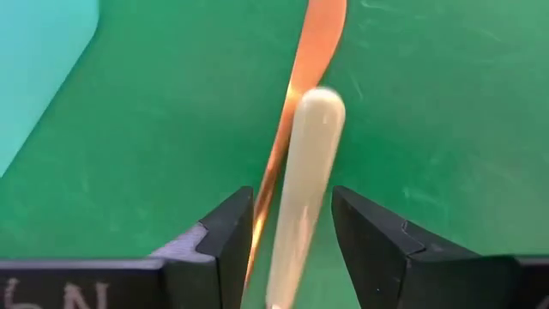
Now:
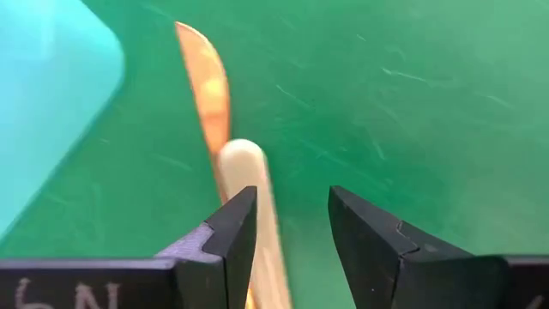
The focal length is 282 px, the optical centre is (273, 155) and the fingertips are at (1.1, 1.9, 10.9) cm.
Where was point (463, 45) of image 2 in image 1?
out of view
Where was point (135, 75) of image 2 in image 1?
[109, 20]
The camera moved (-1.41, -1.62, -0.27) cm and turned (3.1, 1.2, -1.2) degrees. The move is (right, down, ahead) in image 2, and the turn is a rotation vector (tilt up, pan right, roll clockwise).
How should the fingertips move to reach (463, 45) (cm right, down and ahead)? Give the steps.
Same point in image 1: out of view, so can't triangulate
Estimated depth ≈ 10.7 cm
Right of the camera = (x - centre x) * depth / focal length = (463 - 273) * 10.7 / 282 = 7.2 cm
Down from the camera = (y - centre y) * depth / focal length = (45 - 155) * 10.7 / 282 = -4.2 cm
Offset = (right, down, depth) - fingertips = (7.2, -4.2, 10.7) - (1.1, 1.9, 10.9) = (6.1, -6.1, -0.2) cm
Is that point where the fingertips would close? no
